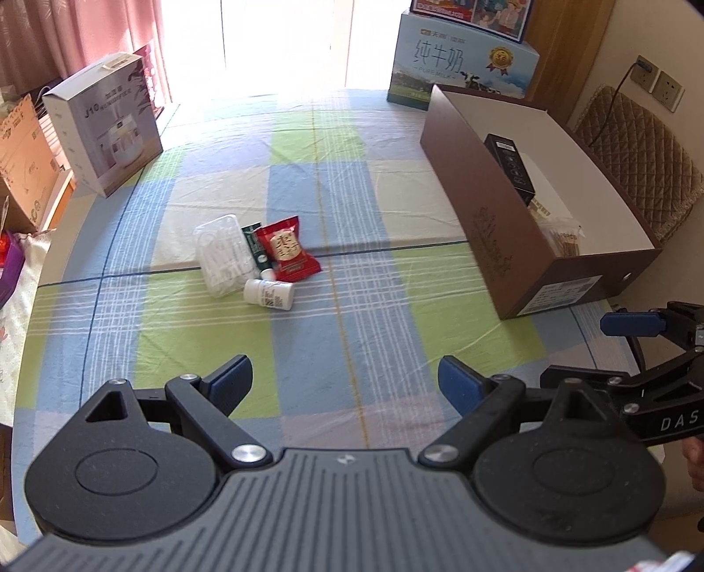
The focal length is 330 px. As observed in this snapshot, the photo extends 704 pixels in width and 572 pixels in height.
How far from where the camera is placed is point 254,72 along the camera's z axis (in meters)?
1.395

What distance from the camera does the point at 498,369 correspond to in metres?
0.304

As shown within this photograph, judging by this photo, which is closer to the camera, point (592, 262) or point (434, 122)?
point (592, 262)

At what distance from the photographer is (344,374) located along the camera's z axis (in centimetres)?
29.4

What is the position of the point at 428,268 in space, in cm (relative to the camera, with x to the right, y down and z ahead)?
(9.6, -1.3, 37.3)

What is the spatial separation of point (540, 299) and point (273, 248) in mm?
293

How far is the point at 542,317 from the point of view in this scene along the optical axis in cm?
34.4

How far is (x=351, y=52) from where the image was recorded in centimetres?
137.7

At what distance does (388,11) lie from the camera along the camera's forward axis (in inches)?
47.23

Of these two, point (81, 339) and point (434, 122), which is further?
point (434, 122)

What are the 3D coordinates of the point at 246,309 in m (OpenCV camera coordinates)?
(-0.101, 0.030, 0.324)

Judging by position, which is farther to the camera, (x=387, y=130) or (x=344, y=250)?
(x=387, y=130)

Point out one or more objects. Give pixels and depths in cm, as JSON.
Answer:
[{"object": "tablecloth", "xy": [352, 317], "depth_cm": 33.0}]

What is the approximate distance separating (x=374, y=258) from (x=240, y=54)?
1.531m

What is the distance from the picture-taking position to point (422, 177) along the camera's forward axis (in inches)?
18.31

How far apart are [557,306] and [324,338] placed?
10.85 inches

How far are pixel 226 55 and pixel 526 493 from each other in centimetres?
178.5

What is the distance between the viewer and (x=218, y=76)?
133.6 cm
